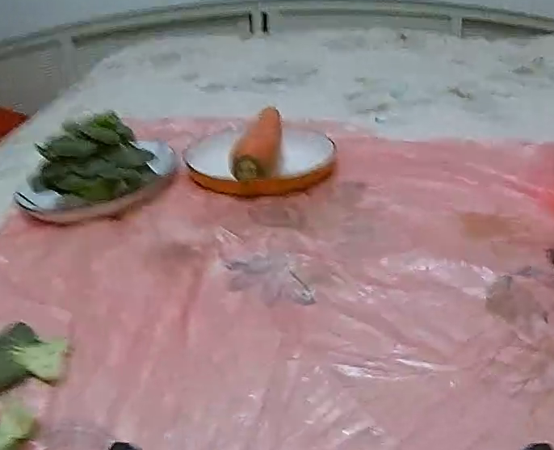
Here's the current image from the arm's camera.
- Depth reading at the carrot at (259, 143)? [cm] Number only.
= 52.0
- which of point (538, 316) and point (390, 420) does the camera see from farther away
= point (538, 316)
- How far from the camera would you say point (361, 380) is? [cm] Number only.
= 28.2
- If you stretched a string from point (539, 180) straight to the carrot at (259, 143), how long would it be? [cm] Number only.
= 31.3
